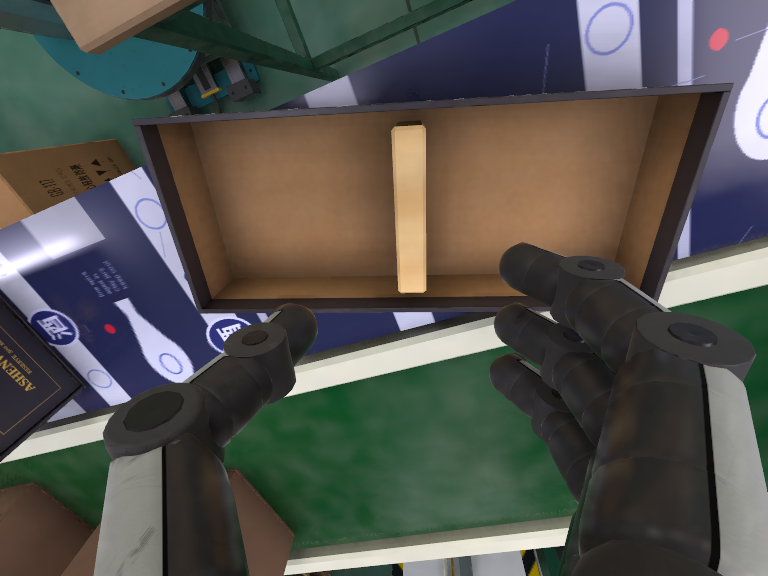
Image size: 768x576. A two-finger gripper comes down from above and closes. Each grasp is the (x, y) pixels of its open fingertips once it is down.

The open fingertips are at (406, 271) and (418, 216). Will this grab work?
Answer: No

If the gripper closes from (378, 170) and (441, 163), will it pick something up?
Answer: Yes

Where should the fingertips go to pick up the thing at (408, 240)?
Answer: [[381, 207], [440, 205]]

